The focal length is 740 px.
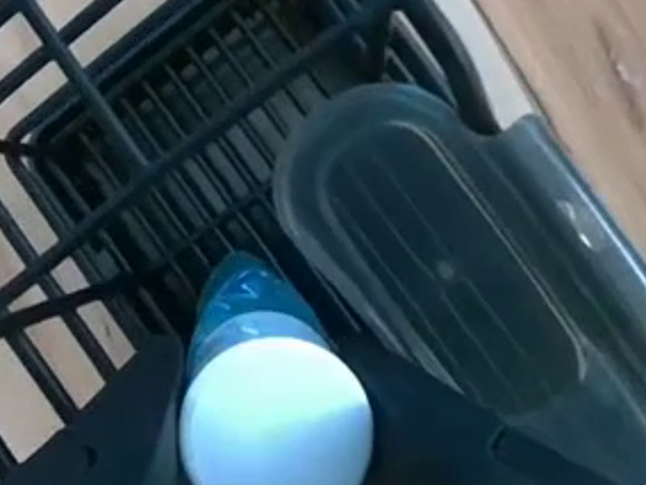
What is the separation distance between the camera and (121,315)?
0.514 feet

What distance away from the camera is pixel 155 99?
151 millimetres

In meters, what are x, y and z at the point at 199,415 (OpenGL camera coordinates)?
(-0.014, -0.019, -0.079)

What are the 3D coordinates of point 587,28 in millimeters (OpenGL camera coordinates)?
(52, 43, -158)

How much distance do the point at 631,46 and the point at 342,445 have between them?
115 millimetres

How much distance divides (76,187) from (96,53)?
0.03 meters

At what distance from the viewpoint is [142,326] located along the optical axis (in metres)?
0.16

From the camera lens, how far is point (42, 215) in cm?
15.5

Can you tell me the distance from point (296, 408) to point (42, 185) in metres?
0.10

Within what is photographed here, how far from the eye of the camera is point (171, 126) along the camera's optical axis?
15.3 cm

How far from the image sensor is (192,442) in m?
0.08

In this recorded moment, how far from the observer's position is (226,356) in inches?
3.13

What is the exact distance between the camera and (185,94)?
15.2 cm

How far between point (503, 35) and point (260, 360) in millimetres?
105

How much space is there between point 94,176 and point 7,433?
0.217 feet

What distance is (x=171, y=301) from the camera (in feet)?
0.53

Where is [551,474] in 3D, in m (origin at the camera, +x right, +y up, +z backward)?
(0.020, -0.020, -0.069)
